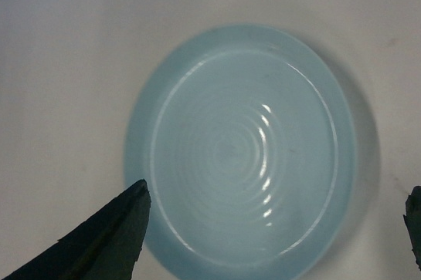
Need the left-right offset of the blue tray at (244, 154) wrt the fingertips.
1.4 centimeters to the left
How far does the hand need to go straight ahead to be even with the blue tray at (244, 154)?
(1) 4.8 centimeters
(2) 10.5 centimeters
2
